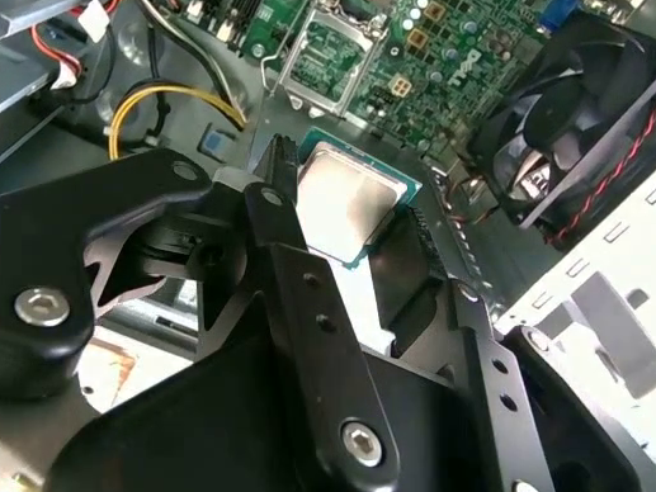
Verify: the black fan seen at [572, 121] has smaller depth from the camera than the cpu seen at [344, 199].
no
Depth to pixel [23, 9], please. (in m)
0.192 meters
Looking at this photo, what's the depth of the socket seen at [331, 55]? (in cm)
32.3 centimeters
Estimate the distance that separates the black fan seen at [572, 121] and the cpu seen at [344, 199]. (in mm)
148 millimeters
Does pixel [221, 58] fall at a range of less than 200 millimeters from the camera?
no
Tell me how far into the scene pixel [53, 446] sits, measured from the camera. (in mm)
60 millimeters
